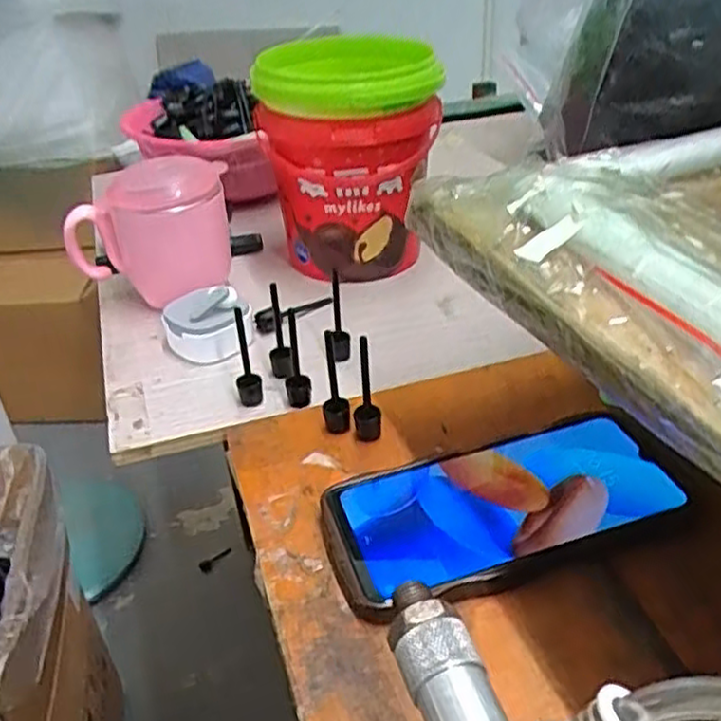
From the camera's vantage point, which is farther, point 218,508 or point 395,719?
point 218,508

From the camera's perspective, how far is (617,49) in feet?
1.33

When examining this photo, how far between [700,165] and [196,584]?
3.539ft

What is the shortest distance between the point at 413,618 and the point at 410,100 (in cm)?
37.1

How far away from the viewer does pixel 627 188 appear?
297 mm

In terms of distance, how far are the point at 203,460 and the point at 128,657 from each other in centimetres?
40.4

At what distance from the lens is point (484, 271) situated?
294mm

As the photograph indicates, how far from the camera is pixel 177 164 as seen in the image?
19.53 inches

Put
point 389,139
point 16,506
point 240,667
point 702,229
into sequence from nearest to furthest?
point 702,229
point 389,139
point 16,506
point 240,667

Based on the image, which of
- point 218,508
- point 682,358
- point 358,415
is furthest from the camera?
point 218,508

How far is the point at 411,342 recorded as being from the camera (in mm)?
494

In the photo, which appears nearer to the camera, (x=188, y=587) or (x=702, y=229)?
(x=702, y=229)

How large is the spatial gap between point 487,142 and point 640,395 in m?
0.64

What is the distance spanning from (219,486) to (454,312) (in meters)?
0.99

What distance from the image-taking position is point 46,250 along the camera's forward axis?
153.8cm

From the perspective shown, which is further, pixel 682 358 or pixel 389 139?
pixel 389 139

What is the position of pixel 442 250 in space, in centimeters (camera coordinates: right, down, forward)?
(3.7, -4.9, 33.1)

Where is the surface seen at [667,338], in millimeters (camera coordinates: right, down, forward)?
(93, -7, 223)

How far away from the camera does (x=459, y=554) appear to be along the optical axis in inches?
12.62

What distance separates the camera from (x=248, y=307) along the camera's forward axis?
48.2cm

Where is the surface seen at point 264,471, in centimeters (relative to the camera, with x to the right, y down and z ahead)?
(-5.1, 5.9, 38.9)

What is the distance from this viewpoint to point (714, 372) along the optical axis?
0.20 meters

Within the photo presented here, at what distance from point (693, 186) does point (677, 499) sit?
14.2 cm
